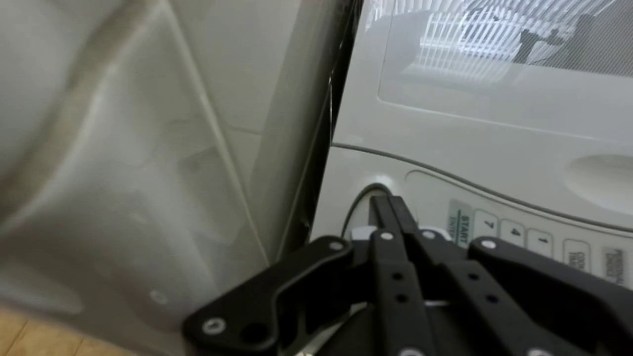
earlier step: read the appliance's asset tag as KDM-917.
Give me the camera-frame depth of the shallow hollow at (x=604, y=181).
About 0.179 m

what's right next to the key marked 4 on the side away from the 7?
the key marked 1 is next to it on that side.

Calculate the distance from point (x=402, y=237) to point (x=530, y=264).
About 0.039 m

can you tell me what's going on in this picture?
a black gripper is up against the control panel of a white appliance that looks like a microwave, with shiny pale tiles off to the left.

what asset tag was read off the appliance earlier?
the asset tag was KDM-917.

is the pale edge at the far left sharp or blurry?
blurry

